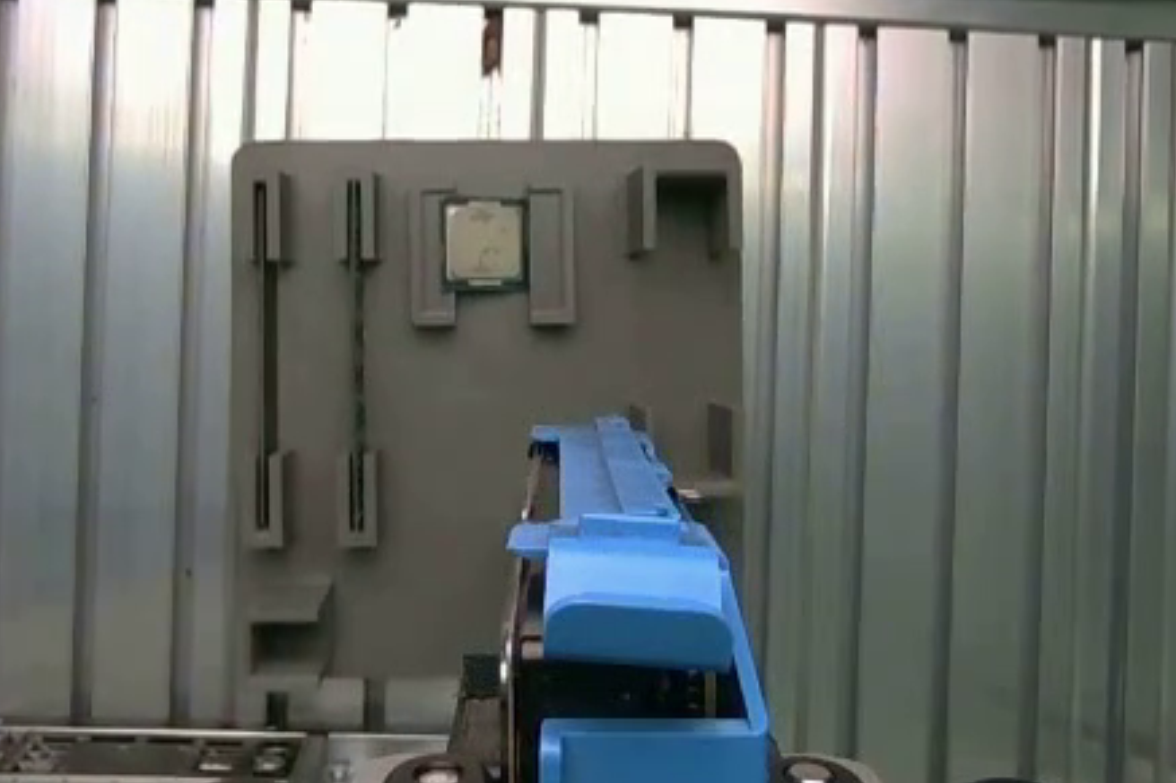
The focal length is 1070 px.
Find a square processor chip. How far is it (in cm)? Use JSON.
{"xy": [483, 246], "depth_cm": 42.9}
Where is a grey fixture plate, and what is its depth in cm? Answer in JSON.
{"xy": [488, 442], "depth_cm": 43.5}
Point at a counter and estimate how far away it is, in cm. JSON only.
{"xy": [4, 302], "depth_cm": 43.4}
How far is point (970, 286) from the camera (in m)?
0.456
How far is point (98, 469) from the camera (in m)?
0.436
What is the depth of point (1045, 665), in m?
0.455
